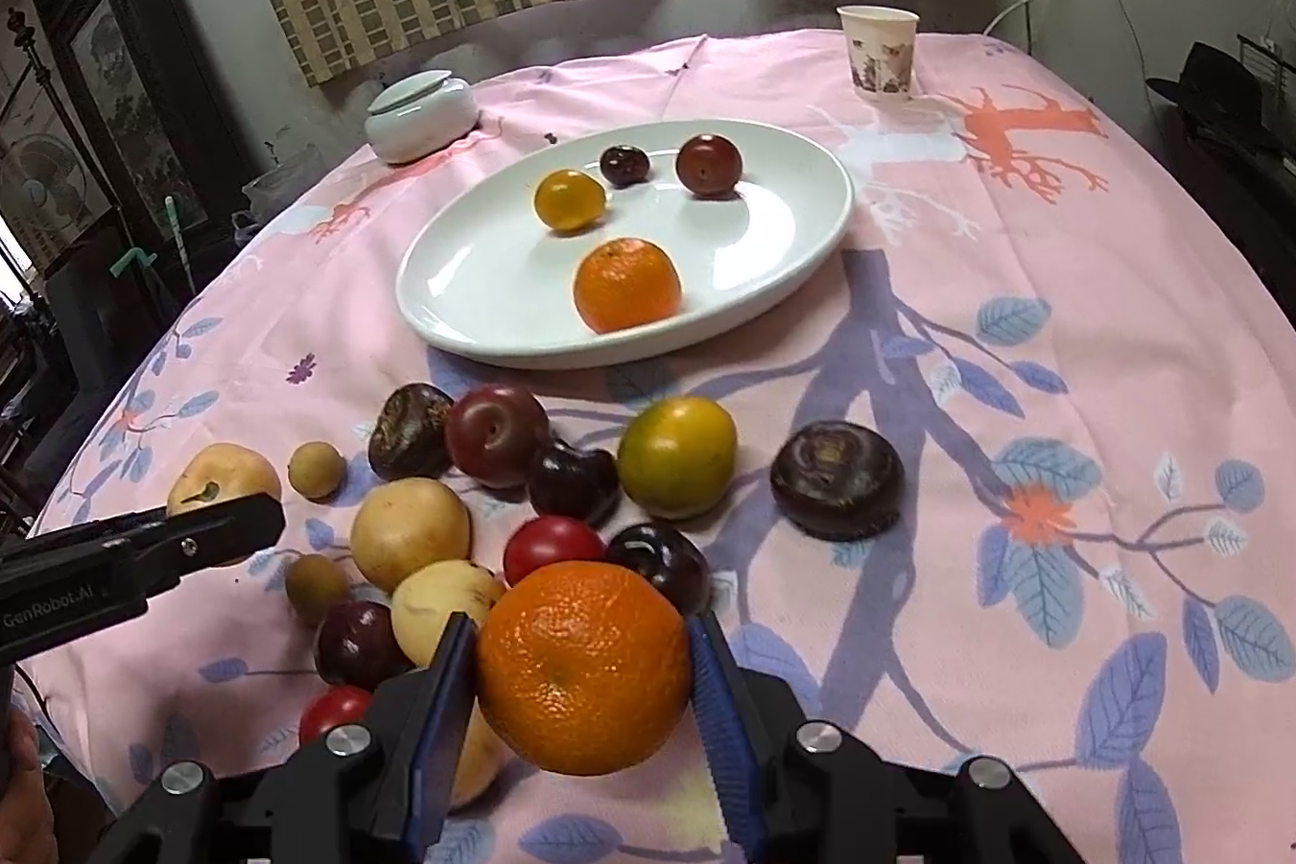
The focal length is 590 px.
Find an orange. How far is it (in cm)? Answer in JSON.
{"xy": [580, 654], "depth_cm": 10.2}
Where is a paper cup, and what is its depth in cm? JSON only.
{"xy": [879, 35], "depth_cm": 33.5}
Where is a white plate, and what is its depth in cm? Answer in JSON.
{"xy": [484, 282], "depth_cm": 32.9}
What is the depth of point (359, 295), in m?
0.38
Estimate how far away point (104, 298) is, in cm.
147.4
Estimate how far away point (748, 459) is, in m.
0.20
